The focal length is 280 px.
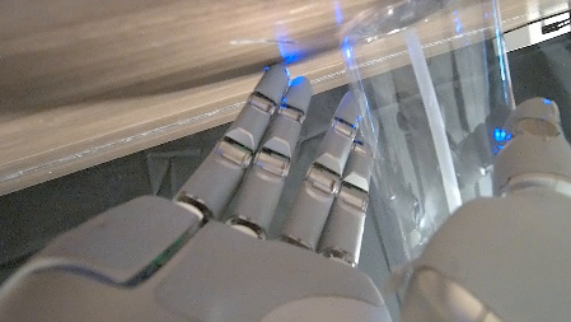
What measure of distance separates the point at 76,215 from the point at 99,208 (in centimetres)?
3.8

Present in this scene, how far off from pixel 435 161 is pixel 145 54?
108mm

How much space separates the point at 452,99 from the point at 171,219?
4.04 inches

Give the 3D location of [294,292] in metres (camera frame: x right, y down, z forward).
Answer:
(0.002, 0.027, 0.062)

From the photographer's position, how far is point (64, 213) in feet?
1.813

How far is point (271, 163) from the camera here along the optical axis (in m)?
0.115

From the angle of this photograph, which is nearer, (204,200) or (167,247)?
(167,247)

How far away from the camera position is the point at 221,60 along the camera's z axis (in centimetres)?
12.4

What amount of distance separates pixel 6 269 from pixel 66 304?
2.221 ft

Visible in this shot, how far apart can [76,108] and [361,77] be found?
0.399 ft

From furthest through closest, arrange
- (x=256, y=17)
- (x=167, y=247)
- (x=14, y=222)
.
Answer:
(x=14, y=222) → (x=256, y=17) → (x=167, y=247)

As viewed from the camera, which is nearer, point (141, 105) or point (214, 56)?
point (214, 56)

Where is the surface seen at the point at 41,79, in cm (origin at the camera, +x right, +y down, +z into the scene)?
(-6.8, -2.1, 8.8)

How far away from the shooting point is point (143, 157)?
0.579 metres

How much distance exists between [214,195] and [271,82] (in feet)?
0.198

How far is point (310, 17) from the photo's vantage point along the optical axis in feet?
0.343

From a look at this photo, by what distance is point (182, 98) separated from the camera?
182 mm

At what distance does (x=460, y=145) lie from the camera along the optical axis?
0.345ft

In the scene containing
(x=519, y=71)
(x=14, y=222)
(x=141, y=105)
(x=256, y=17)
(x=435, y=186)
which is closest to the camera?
(x=256, y=17)

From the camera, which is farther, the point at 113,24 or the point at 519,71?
the point at 519,71

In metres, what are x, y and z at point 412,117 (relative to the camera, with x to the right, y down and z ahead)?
(0.051, -0.016, 0.109)

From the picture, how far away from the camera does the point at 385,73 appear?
0.110 metres

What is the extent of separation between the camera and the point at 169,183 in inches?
23.11
